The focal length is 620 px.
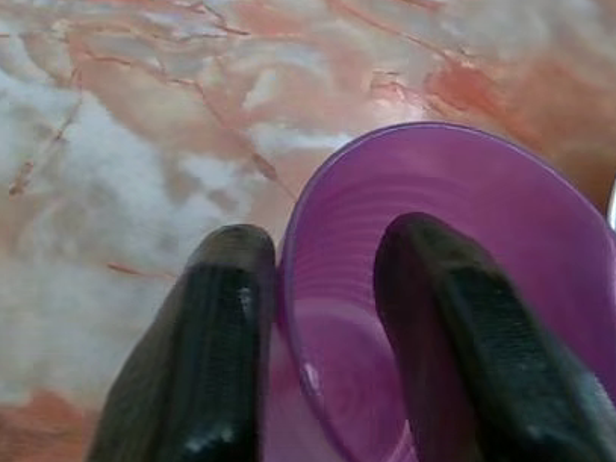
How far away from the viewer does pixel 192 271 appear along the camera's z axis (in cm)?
8.0

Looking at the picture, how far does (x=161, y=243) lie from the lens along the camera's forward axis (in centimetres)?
19.6

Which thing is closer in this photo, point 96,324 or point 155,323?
point 155,323

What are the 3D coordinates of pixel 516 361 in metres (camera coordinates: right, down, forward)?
(0.022, 0.013, 0.065)

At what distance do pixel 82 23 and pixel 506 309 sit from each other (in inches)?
8.47

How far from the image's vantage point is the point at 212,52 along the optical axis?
0.236 m

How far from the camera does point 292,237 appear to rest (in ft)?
0.344

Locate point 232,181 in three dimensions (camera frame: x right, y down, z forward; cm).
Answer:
(-2.6, -1.7, 21.1)

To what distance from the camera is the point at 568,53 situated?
27.3cm

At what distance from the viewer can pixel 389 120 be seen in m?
0.237

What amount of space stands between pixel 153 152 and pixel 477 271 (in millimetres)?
156

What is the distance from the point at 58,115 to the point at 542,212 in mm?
162

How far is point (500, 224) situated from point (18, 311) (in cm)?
13.6

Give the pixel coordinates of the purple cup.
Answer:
(548, 267)

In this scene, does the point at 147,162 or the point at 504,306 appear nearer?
the point at 504,306

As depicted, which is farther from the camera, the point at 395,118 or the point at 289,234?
the point at 395,118

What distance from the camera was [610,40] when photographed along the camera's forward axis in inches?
11.11

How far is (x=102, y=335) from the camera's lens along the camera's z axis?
0.179m
